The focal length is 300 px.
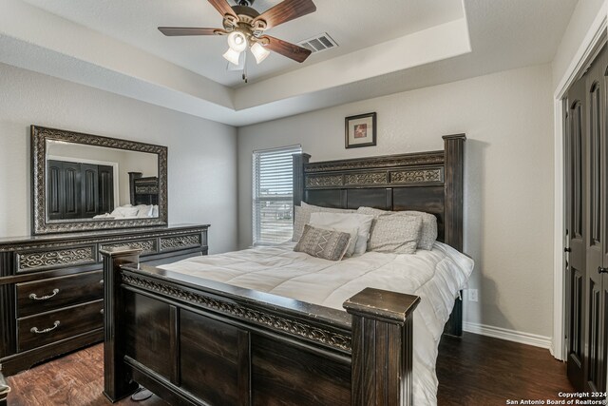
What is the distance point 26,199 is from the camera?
2.62m

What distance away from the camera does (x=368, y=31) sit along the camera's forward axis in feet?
8.50

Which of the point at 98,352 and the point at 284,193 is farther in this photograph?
the point at 284,193

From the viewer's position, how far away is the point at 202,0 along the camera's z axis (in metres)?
2.18

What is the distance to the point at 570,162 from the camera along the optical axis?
212 cm

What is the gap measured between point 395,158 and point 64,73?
10.6ft

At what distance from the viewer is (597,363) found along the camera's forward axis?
62.4 inches

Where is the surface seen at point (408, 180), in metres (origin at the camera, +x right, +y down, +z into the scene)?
(1.07, -0.23, 3.10)

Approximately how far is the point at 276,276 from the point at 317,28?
2.06 meters

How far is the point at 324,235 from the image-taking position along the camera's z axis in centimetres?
251

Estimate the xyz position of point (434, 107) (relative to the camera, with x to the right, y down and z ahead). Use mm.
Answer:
(1339, -974, 3090)

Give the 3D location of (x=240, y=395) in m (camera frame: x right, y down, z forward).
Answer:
(-0.27, 0.82, 1.29)

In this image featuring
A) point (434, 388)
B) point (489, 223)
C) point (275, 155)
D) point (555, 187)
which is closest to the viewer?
point (434, 388)

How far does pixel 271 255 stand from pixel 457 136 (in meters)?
2.01

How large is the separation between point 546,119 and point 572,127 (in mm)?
599

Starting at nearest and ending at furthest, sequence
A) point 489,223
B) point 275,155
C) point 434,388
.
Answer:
point 434,388
point 489,223
point 275,155

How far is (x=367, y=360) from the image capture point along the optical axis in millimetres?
907

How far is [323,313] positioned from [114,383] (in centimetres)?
167

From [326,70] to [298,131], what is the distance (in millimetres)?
1048

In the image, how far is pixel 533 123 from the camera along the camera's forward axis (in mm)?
2621

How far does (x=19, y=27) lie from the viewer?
2.13m

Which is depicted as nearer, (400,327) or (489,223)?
(400,327)

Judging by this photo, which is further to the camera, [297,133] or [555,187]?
[297,133]
